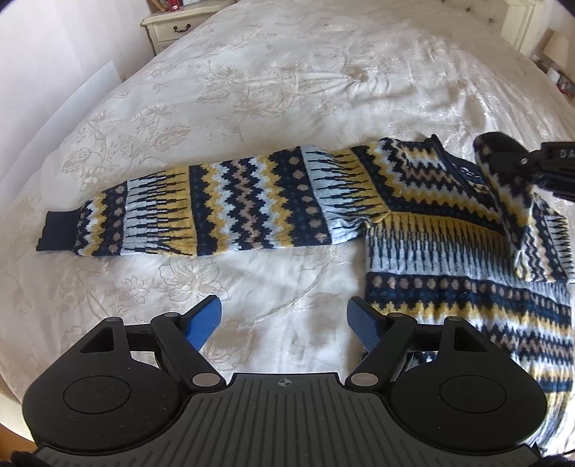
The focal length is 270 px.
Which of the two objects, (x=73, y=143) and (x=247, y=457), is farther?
(x=73, y=143)

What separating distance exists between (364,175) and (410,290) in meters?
0.154

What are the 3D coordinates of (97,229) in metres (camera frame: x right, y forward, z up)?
(-0.224, 0.264, 0.014)

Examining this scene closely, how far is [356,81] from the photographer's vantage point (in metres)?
0.427

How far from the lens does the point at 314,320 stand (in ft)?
0.811

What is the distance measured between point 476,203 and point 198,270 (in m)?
0.372

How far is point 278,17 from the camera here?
60.6 cm

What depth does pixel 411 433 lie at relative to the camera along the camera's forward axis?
0.041m

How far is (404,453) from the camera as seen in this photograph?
0.035 meters

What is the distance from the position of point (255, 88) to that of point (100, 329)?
0.447 m

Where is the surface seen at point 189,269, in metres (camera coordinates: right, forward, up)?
(-0.099, 0.264, -0.030)

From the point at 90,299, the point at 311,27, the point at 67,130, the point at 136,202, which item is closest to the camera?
the point at 90,299

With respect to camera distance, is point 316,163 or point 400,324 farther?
point 316,163

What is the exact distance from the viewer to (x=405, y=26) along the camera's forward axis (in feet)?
2.164

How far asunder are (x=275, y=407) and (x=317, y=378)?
0.015 meters

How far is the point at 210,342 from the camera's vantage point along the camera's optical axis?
0.228 m

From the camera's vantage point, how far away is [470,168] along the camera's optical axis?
339 millimetres

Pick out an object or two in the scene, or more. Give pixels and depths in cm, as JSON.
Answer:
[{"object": "cream floral bedspread", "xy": [252, 90], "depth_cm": 40.6}, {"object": "navy cuff", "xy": [59, 230], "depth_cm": 25.4}, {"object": "patterned knit sweater", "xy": [431, 223], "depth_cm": 29.6}]
